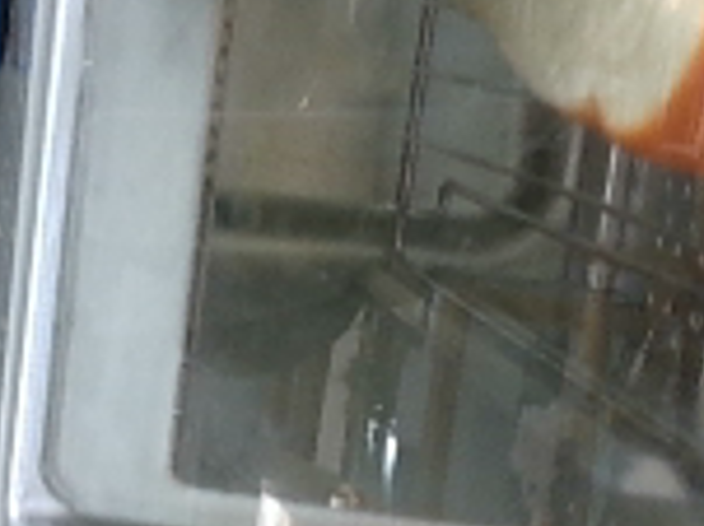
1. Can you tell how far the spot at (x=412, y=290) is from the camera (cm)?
About 37.7 cm.
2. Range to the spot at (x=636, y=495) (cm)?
About 22.6 cm.
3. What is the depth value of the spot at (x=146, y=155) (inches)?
About 7.5 in.
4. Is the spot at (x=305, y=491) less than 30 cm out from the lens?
Yes.
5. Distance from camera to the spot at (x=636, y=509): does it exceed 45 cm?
No.
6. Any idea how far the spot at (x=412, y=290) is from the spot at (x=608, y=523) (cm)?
About 16.9 cm.
